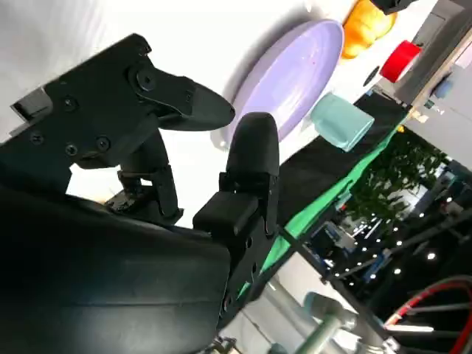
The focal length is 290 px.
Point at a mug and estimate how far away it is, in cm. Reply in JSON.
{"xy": [341, 122], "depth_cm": 51.6}
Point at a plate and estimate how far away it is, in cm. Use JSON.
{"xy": [295, 74], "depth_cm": 37.3}
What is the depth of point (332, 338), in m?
1.286
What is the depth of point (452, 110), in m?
2.231
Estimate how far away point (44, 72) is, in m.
0.157
